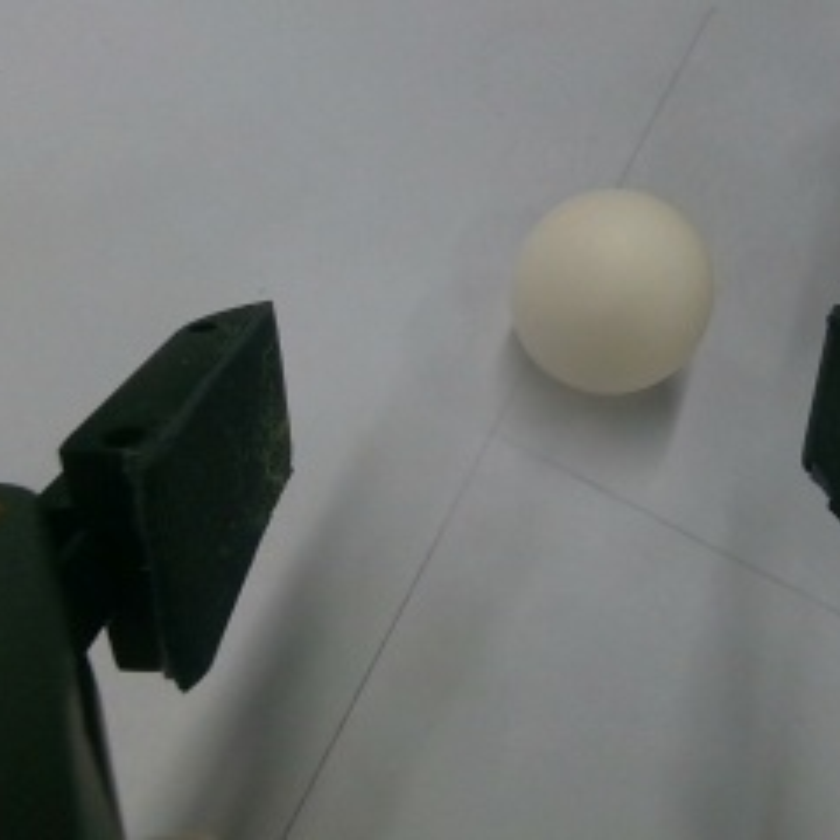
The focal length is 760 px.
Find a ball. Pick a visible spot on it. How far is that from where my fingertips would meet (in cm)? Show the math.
Where the fingertips would meet: pixel (533, 387), depth ~ 10.8 cm
Ball: pixel (614, 292), depth ~ 13.5 cm
Forward = object depth - fingertip depth = 13.5 - 10.8 = 2.7 cm
Right of the fingertips ~ 1.6 cm
Down from the fingertips ~ -1.8 cm
Distance = sqrt(forward**2 + right**2 + down**2) = sqrt(2.7**2 + 1.6**2 + (-1.8)**2) = 3.6 cm
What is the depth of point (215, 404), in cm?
8.5
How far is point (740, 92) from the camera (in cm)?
23.6
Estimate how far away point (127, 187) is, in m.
0.16
